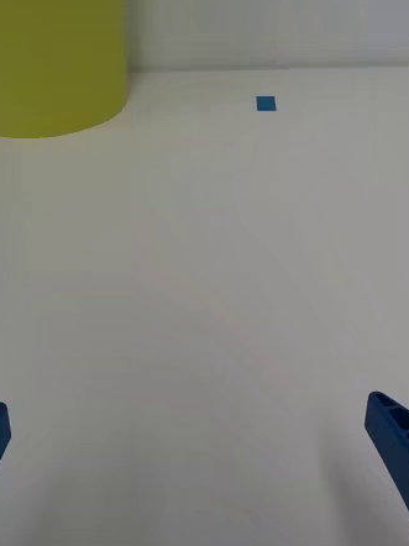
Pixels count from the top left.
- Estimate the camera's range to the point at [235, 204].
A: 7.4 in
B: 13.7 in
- B
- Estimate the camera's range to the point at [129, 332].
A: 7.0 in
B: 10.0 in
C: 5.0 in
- B
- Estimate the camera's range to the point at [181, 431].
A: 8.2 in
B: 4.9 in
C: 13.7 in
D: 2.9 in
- A
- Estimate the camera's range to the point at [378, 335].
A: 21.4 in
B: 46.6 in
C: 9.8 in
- C
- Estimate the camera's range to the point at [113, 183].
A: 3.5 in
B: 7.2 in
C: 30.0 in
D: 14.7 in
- D
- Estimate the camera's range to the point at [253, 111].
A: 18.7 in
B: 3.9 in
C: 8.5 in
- A
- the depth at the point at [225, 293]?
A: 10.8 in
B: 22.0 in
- A
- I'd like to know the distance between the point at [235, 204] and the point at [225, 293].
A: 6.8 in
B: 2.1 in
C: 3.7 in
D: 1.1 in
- C
